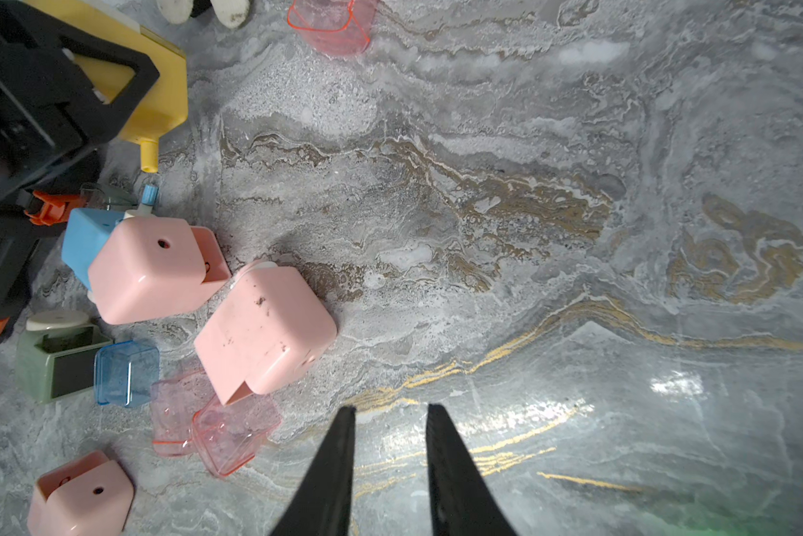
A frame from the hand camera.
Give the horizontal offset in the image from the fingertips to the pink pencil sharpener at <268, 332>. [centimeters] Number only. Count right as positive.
-8.0

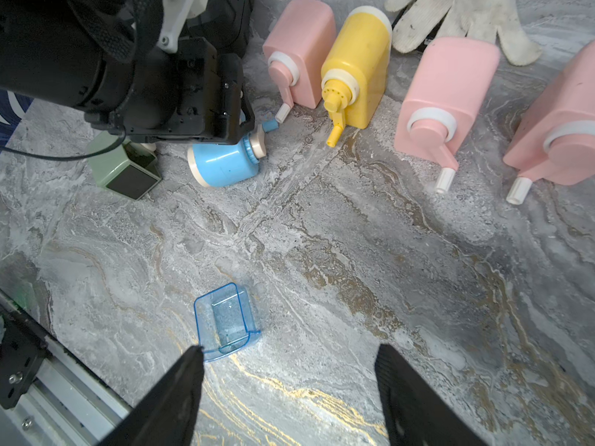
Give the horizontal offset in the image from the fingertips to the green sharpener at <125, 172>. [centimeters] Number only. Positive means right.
-20.1

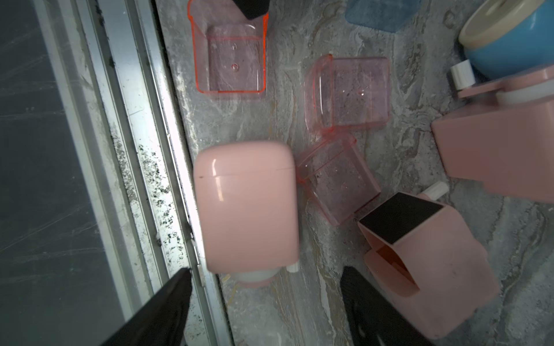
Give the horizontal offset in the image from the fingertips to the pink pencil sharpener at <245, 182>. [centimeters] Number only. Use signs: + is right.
-1.3

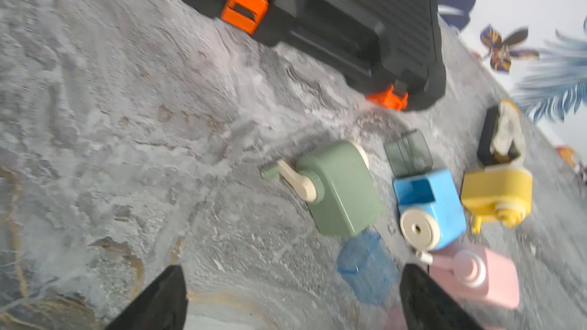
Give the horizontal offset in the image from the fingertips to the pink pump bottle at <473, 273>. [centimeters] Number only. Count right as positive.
20.2

